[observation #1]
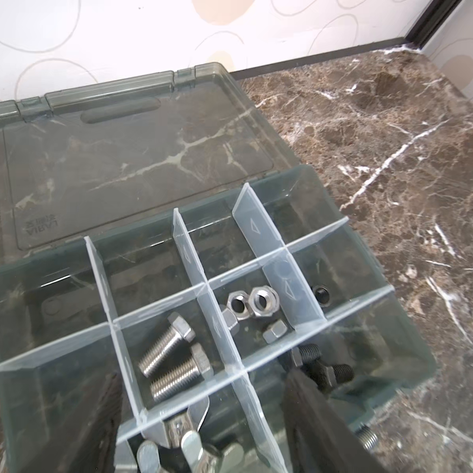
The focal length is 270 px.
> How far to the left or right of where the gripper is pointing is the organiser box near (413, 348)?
Roughly 17.5 cm to the right.
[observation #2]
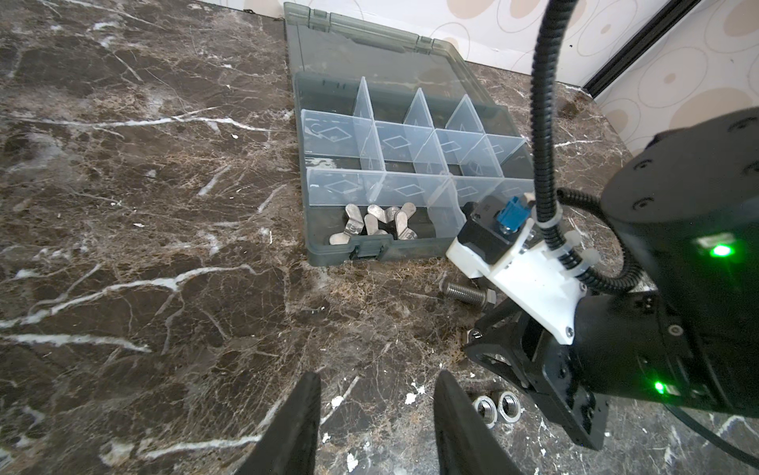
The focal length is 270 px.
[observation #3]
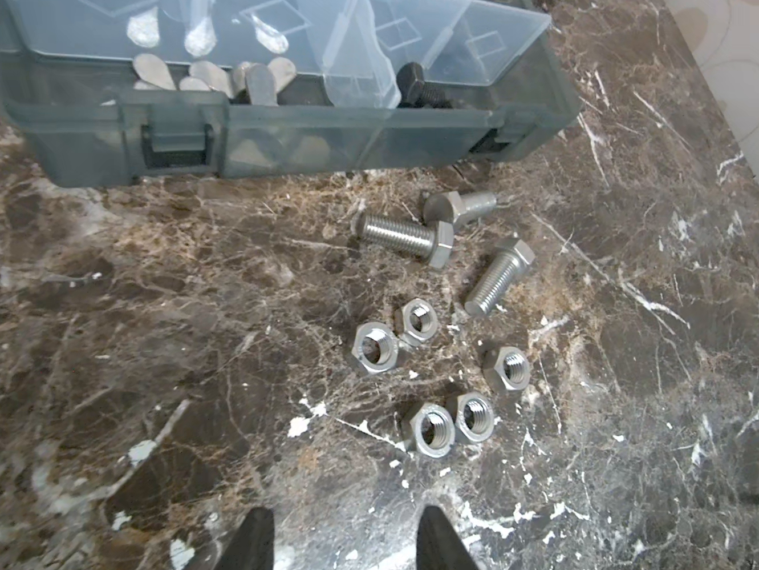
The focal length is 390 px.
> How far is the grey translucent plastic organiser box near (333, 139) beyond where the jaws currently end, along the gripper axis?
13.5 cm along the approach axis.
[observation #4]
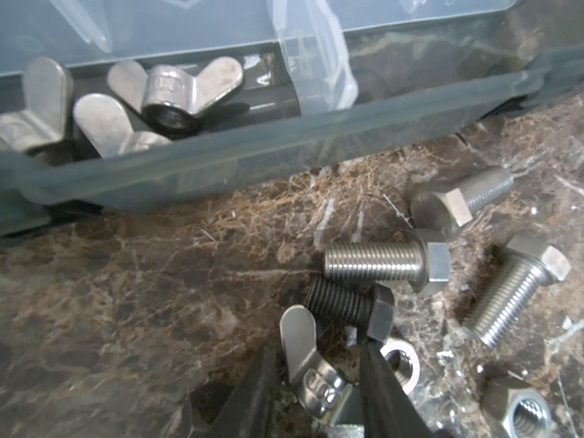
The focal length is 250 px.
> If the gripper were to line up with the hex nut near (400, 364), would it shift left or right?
Right, I think.
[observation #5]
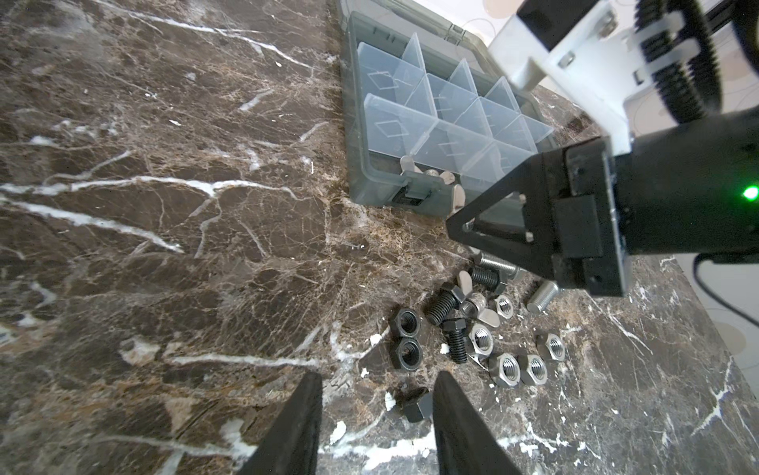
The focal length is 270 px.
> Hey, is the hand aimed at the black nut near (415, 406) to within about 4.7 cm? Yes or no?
no
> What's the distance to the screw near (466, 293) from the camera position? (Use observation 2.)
Estimated at 27.3 cm.
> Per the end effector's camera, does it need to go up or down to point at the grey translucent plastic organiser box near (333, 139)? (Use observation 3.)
The gripper should go up.
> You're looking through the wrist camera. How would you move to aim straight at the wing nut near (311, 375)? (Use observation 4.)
Move 0.2 cm to the left and 0.4 cm down to align with the wing nut near (311, 375).
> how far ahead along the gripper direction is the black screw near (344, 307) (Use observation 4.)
0.9 cm more.
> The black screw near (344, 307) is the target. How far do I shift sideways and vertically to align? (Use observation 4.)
1.1 cm to the right and 1.5 cm up to line up with the black screw near (344, 307).
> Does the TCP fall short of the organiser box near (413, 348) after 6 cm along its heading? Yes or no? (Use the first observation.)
yes
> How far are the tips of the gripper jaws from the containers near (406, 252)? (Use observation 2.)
Close to 16.5 cm.
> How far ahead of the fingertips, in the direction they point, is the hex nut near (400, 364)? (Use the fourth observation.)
0.7 cm or so.
